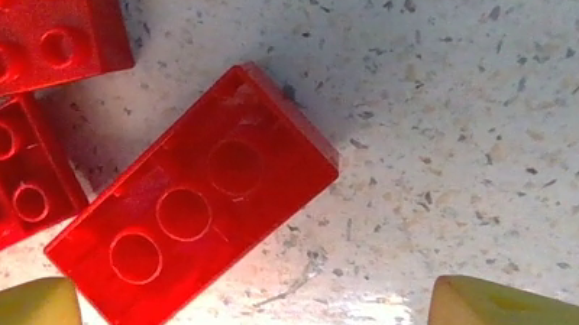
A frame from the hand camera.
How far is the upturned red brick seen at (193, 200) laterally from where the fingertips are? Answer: left by 0.5 inches
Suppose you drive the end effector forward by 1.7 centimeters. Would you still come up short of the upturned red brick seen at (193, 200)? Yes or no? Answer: yes
